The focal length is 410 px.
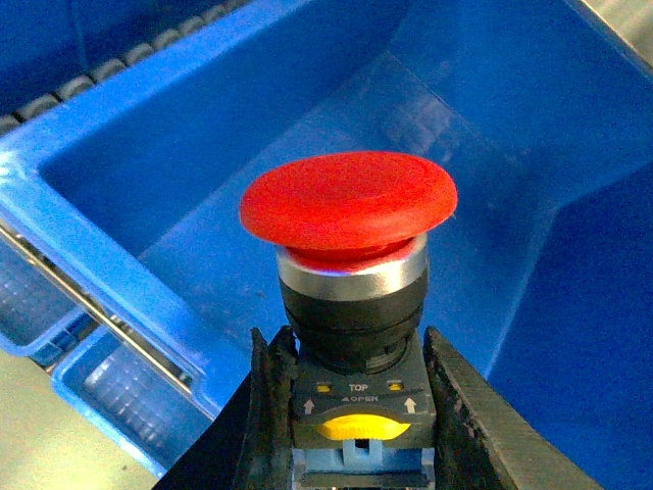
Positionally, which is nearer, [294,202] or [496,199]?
[294,202]

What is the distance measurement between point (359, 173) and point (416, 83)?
0.485 m

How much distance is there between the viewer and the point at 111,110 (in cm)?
17.6

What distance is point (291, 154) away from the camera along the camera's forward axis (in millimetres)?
405

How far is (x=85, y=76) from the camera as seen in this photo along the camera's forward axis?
37.7 centimetres

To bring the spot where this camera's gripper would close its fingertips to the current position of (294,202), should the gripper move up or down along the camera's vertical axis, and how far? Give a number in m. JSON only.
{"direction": "up", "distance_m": 0.031}

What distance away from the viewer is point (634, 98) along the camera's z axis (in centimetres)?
41.0

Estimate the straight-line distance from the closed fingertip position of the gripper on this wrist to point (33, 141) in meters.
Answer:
0.152

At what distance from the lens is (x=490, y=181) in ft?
1.638

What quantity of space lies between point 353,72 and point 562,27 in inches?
8.51

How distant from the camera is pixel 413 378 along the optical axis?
81mm

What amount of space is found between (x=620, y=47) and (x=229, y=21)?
0.384 metres

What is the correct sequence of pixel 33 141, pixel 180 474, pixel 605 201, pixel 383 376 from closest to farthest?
pixel 180 474 < pixel 383 376 < pixel 33 141 < pixel 605 201

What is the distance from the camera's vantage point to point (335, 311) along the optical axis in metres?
0.075

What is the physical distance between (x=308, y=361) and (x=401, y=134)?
0.431 metres

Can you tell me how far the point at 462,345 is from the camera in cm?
39.6

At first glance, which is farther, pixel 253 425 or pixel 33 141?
pixel 33 141

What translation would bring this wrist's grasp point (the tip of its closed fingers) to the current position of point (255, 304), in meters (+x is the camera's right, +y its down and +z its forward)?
(-0.067, 0.023, 0.235)

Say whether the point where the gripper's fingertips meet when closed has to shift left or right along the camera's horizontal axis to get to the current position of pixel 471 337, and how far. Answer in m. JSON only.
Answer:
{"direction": "right", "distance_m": 0.136}

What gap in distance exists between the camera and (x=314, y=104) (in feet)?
1.416

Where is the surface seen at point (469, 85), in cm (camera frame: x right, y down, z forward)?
(17.1, -19.8, 48.5)

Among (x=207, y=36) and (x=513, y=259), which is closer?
(x=207, y=36)

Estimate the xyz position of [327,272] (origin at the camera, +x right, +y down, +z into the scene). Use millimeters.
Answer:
(0, 4, 72)

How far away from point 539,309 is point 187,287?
33.7cm

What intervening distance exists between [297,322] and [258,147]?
318 mm

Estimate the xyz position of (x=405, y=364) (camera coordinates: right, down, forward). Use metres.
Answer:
(0.016, 0.024, 0.084)

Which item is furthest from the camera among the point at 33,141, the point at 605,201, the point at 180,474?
the point at 605,201
